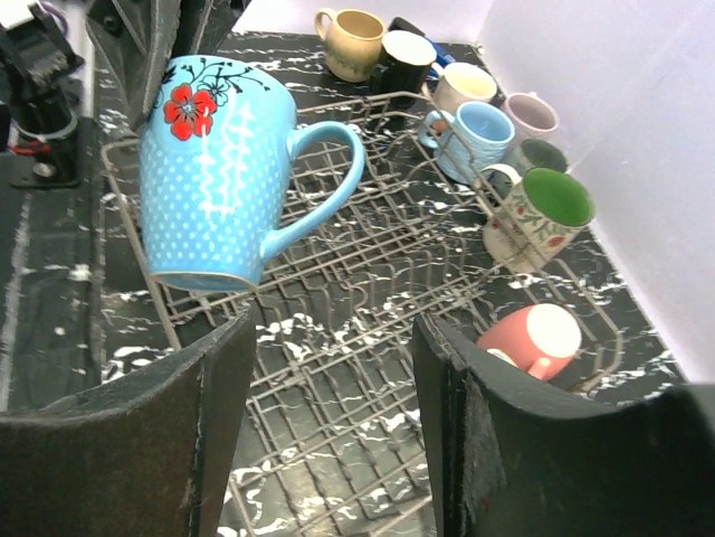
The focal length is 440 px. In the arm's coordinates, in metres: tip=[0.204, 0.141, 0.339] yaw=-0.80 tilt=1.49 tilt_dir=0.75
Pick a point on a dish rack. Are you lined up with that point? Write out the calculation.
Dish rack: pixel (331, 463)
Spot straight below the gripper: (265, 482)
Gap right in the picture: about 0.062 m
Gap up in the picture: about 0.018 m
Picture right, in the arm's axes = (cos(yaw), sin(yaw)) = (cos(-0.80), sin(-0.80)) = (0.697, -0.717)
Picture up, in the arm's axes = (-sin(yaw), cos(yaw)) = (0.717, 0.697)
Move = gap right * picture right + gap up * picture up = 0.062 * (0.697, -0.717) + 0.018 * (0.717, 0.697) = (0.056, -0.032) m
Goal = tip + move = (0.204, 0.141) + (0.056, -0.032) = (0.260, 0.109) m
Distance to move = sqrt(0.056^2 + (-0.032)^2) = 0.064 m
Lined up (within 0.02 m)? 0.064 >= 0.02, so no
